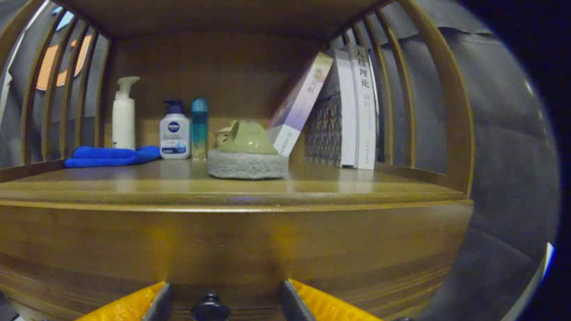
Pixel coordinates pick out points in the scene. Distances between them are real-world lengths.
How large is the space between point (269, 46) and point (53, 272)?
22.83 inches

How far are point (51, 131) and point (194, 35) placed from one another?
38.7cm

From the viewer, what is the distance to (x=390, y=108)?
1.076 ft

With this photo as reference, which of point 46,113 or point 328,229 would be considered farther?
point 46,113

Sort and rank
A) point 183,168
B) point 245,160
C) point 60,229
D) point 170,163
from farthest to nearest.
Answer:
point 170,163 → point 183,168 → point 245,160 → point 60,229

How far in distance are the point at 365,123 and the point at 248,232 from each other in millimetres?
310

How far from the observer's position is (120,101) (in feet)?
1.10

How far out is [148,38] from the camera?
1.295 feet

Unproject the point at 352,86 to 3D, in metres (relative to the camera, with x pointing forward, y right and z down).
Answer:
(0.351, 0.118, -0.144)

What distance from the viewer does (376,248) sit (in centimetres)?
14.7

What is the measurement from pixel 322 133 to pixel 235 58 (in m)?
0.27

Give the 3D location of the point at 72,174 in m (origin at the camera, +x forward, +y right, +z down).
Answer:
(0.179, -0.246, 0.006)

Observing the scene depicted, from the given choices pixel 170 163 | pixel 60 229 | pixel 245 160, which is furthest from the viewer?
pixel 170 163

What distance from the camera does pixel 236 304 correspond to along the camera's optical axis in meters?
0.12

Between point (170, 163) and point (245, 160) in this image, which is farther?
point (170, 163)

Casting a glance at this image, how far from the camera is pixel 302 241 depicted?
5.17 inches

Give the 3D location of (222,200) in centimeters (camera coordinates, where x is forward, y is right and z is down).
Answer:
(12.2, -3.5, 2.6)

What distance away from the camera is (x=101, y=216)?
95 mm

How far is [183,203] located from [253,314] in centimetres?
10.7

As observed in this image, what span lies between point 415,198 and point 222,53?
48.1 centimetres

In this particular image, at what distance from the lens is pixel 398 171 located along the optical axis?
0.31 metres

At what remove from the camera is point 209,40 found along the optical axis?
0.43 metres

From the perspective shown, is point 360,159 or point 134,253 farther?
point 360,159
